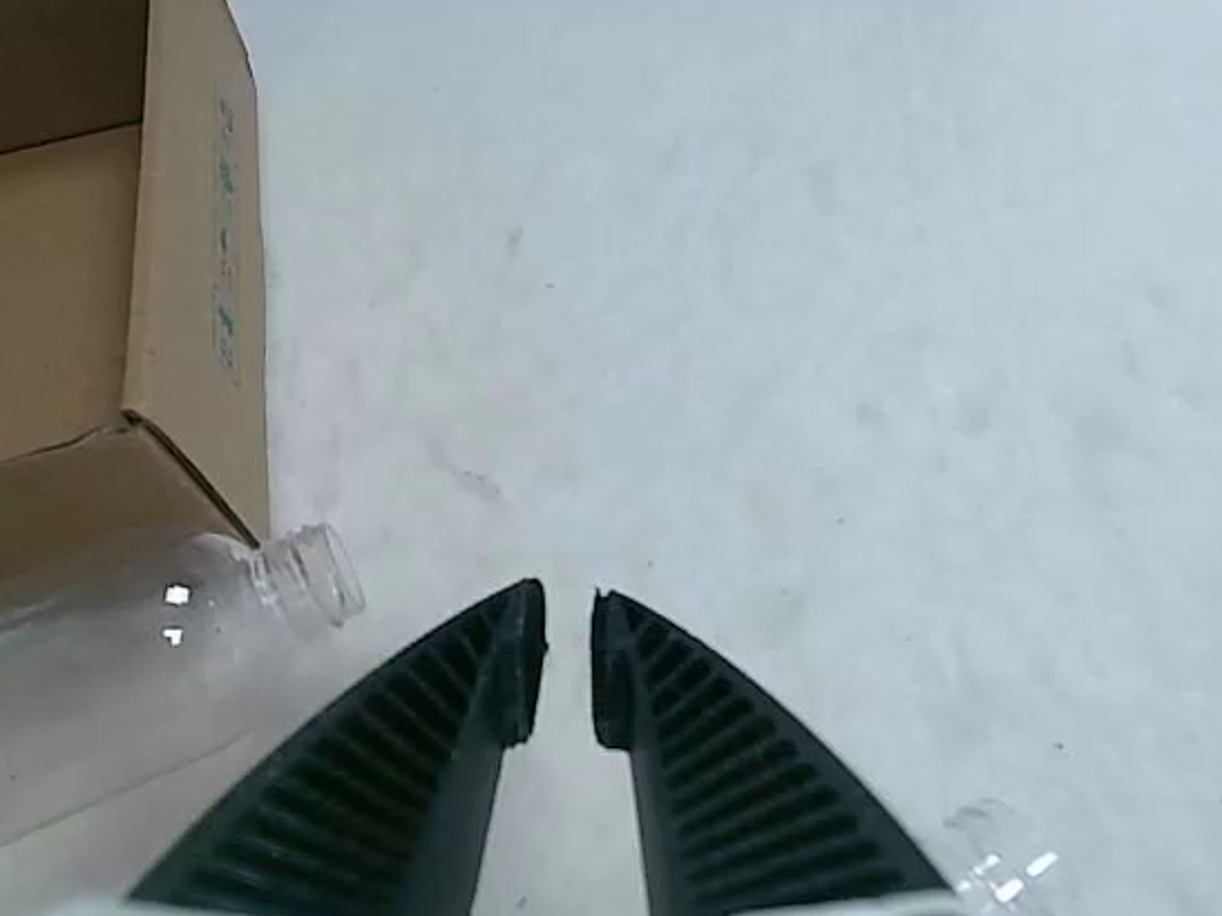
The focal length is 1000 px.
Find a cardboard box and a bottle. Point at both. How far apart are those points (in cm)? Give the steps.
Cardboard box: pixel (74, 334), depth ≈ 24.3 cm
Bottle: pixel (115, 664), depth ≈ 18.6 cm
Gap in the image plane ≈ 8.0 cm
Depth gap = 24.3 - 18.6 = 5.7 cm
Total distance = √(gap in the image plane² + depth gap²) = √(8.0² + 5.7²) = 9.8 cm
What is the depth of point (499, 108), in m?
0.28
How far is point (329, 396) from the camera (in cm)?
23.0
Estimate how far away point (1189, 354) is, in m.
0.20
